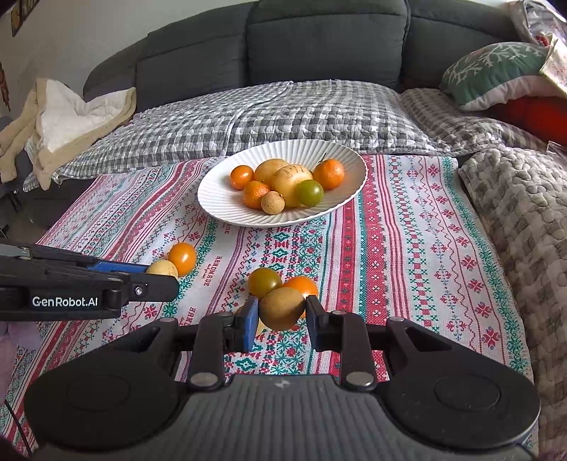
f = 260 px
- If the screen darkens row by row starting at the top, which of the brown round fruit at pixel [282, 306] or the green fruit at pixel [308, 191] goes dark first?
[A] the brown round fruit
[B] the green fruit
- [B]
- With one ping from a sonar on the camera, would it pick up the echo off the green fruit at pixel [308, 191] after the one off the brown round fruit at pixel [282, 306]?
[A] yes
[B] no
- [A]
